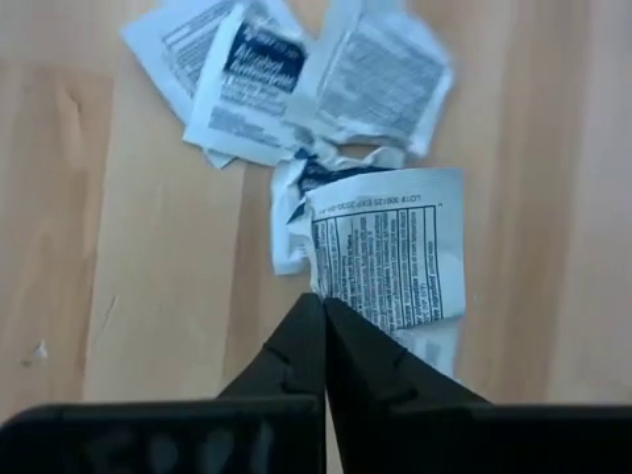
Give me the depth of the white sachet at x=389, y=250.
1) 0.084 meters 2) 0.144 meters

2

which is deeper the surface at x=156, y=296 or the surface at x=283, y=375
1) the surface at x=283, y=375 2) the surface at x=156, y=296

2

Estimate the camera's range to the surface at x=570, y=124.
1) 0.079 meters 2) 0.036 meters 3) 0.171 meters

3

